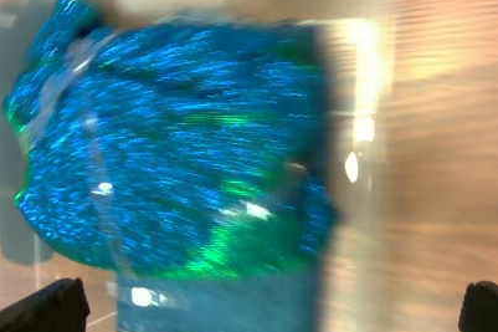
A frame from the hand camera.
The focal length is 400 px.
**To pick up the sparkly garment, how wide is it across? Roughly is fine.**
20 centimeters

